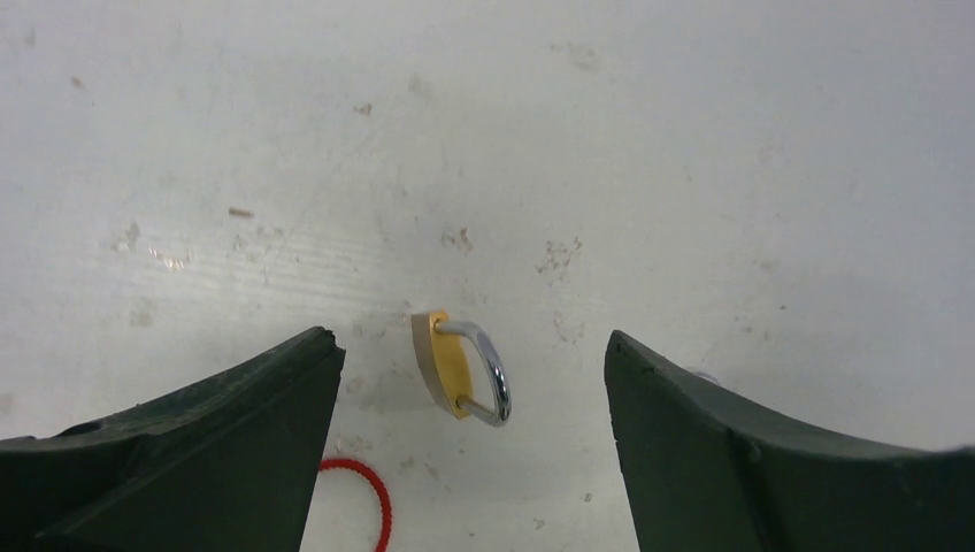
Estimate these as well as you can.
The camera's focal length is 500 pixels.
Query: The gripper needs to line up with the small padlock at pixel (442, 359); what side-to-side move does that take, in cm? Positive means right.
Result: -1.8
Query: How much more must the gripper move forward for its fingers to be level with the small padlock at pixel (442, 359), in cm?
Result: 5.1
